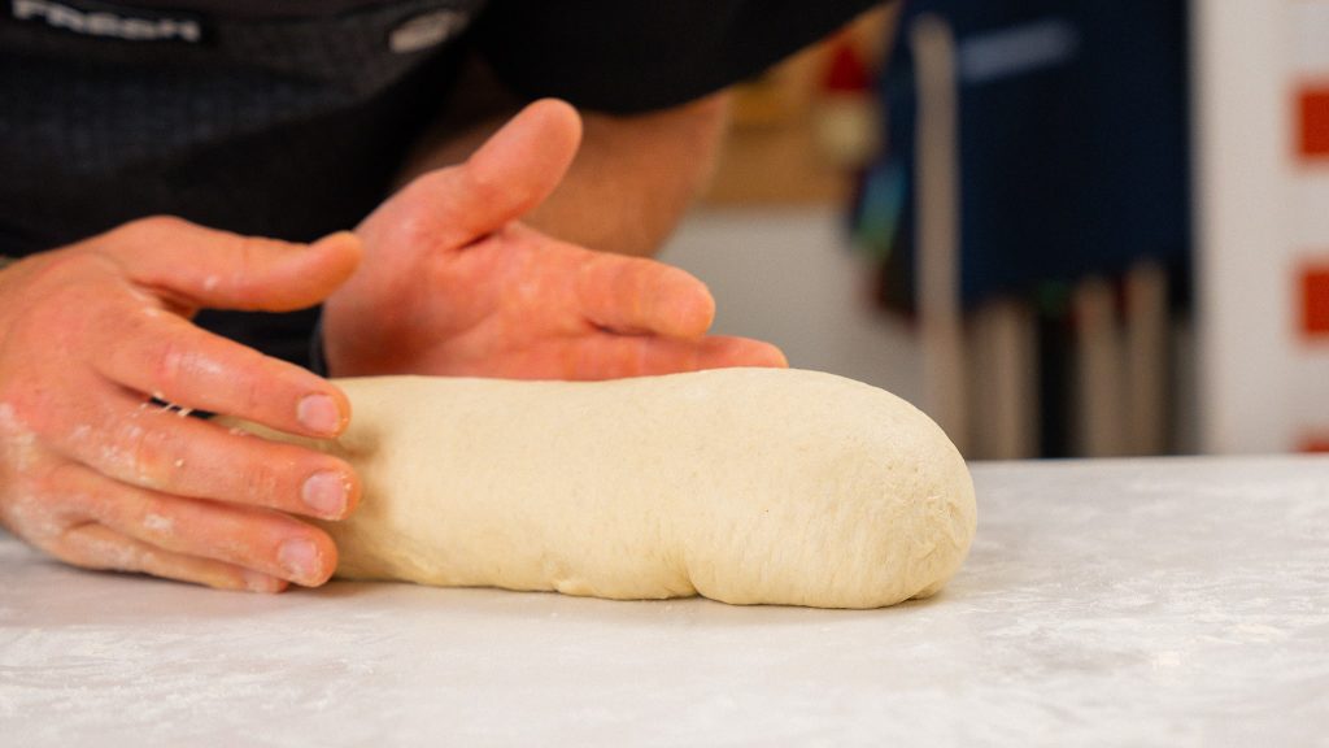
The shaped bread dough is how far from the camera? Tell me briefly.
The camera is 27.6 inches from the shaped bread dough.

